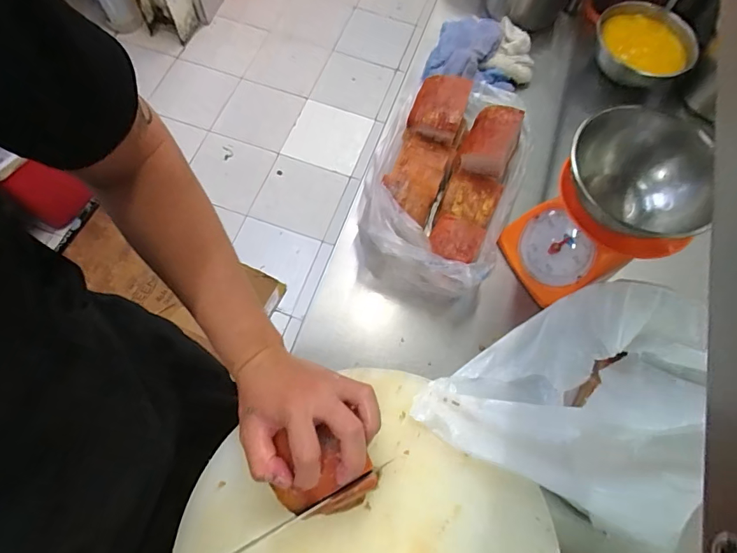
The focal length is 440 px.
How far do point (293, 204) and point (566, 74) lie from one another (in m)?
1.02

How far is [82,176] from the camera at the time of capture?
37.1 centimetres

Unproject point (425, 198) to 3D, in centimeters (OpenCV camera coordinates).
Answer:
(8.1, -11.1, 62.3)

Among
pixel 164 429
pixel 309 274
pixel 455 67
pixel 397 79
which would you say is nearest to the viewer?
pixel 164 429

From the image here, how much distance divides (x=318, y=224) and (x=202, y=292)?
119.7 centimetres

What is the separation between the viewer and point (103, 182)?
1.249 feet

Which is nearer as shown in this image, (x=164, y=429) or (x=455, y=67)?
(x=164, y=429)

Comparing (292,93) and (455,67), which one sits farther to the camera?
(292,93)

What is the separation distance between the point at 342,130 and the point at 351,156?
4.50 inches

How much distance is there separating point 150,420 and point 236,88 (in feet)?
5.32

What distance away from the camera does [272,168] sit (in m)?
1.63

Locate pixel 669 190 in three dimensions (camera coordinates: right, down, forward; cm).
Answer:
(34.3, -9.8, 49.9)

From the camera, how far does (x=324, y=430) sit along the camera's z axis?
0.40m

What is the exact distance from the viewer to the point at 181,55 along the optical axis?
1.72 metres

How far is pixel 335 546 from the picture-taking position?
421mm

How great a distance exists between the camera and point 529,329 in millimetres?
542

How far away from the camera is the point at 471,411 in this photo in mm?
464

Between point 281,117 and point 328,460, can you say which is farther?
point 281,117

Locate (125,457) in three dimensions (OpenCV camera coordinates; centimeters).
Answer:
(-19.3, 14.3, 34.9)

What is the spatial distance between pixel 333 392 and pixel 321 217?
1252mm

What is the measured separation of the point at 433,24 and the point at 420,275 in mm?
571

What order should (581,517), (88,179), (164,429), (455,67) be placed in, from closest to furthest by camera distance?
1. (88,179)
2. (164,429)
3. (581,517)
4. (455,67)

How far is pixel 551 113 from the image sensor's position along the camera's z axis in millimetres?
745
